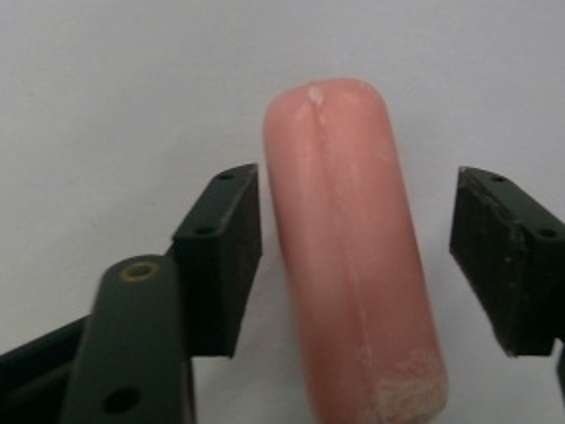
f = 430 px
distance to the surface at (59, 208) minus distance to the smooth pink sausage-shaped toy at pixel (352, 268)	2.4 inches
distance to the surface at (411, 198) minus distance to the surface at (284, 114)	1.9 inches
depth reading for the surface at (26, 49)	6.2 inches
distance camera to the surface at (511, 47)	5.9 inches
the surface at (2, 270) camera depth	5.7 inches
